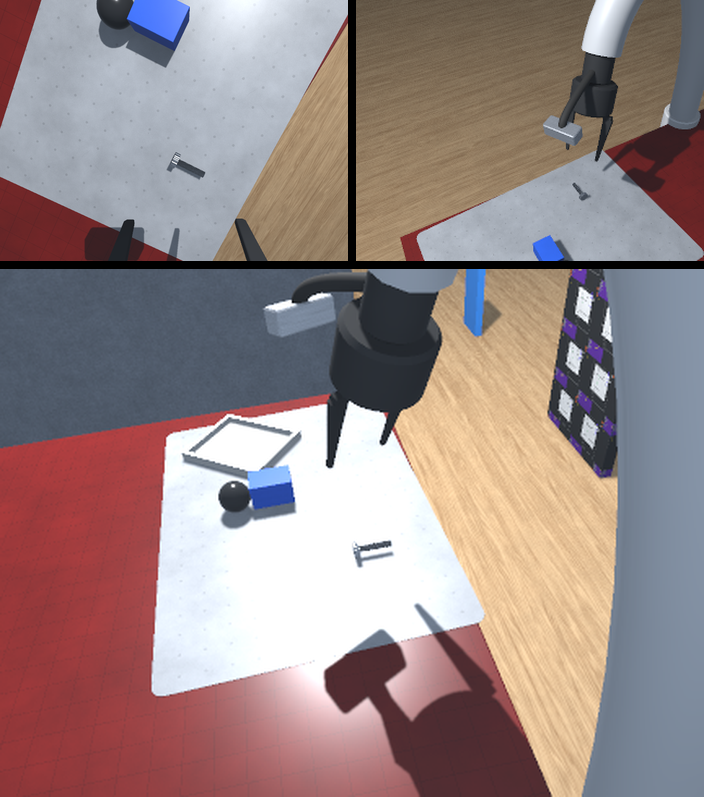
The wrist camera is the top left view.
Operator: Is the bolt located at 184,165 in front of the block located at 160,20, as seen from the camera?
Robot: Nope.
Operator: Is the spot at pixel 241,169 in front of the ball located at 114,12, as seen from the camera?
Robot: Nope.
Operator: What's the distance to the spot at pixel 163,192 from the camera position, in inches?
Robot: 9.9 inches from the camera.
